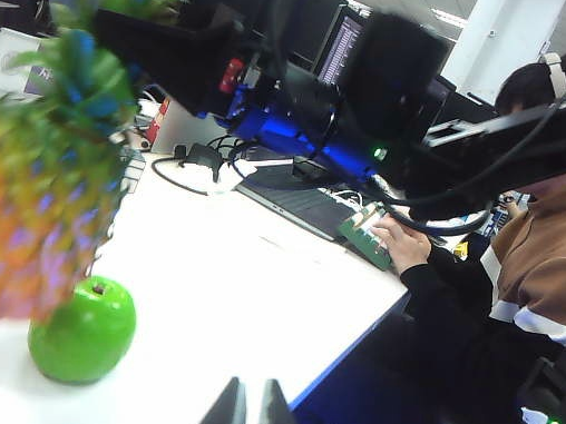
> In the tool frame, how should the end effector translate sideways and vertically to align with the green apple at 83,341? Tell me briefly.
The gripper should go 6.2 inches left and 8.2 inches down.
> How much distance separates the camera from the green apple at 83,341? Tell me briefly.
Roughly 15.0 inches from the viewpoint.
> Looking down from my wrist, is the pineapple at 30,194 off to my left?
Yes.
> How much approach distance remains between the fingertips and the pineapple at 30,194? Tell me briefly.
That'd be 6.5 inches.
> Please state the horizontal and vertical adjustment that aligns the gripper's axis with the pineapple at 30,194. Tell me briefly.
Move the gripper 5.3 inches left and 2.2 inches down.
